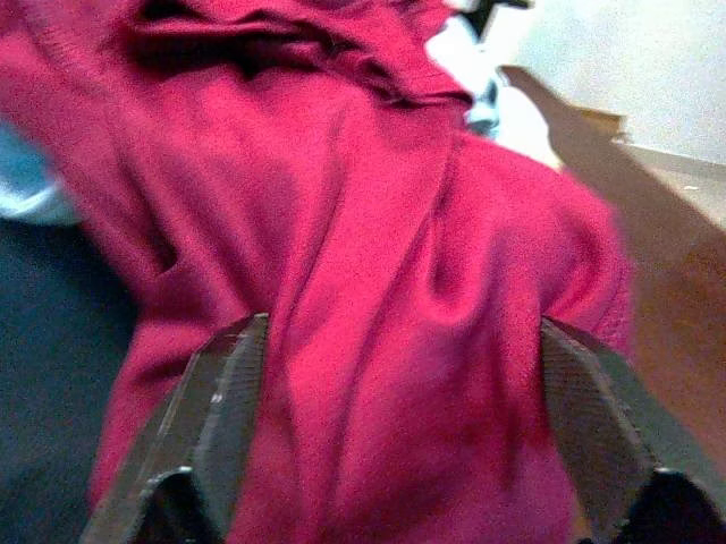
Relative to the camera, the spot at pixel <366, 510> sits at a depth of 0.089 metres.
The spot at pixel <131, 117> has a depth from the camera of 0.125 metres.
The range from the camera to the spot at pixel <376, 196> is 0.117 metres.
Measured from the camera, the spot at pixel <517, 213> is 0.116 metres away.
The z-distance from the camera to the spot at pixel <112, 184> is 0.123 metres.
